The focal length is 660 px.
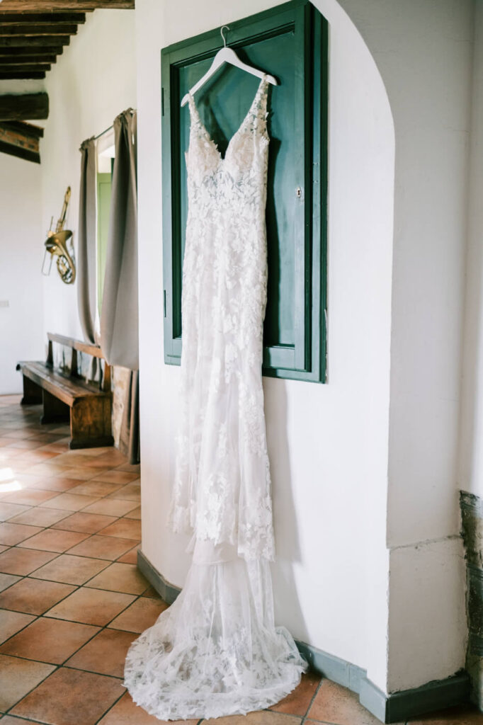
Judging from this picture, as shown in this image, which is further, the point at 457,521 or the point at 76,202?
the point at 76,202

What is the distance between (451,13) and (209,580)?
2140 millimetres

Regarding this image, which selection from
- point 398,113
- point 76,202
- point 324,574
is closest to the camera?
point 398,113

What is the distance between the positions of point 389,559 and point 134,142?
3.61m

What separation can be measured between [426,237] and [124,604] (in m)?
2.08

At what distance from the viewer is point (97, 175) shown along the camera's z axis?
6.19m

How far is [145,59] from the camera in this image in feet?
9.93

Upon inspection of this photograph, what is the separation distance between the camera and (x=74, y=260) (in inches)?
295

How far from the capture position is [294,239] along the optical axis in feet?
7.75

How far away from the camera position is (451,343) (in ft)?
7.20

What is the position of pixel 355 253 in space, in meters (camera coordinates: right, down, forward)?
(0.38, -0.37, 2.22)

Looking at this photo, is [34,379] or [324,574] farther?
[34,379]

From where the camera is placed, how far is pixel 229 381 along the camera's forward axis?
98.5 inches

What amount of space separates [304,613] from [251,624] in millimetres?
207

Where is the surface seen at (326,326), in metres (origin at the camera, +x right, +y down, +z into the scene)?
(0.30, -0.13, 2.32)

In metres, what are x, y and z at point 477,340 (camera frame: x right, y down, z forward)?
(0.78, -0.07, 2.18)

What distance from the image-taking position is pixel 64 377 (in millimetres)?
6926

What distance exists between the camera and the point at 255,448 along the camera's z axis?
2.44 metres

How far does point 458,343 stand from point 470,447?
1.17ft

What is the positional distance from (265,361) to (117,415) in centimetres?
360

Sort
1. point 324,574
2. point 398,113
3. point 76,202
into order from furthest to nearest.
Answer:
point 76,202
point 324,574
point 398,113

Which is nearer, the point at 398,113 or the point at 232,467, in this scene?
the point at 398,113

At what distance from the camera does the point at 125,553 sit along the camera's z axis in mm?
3578
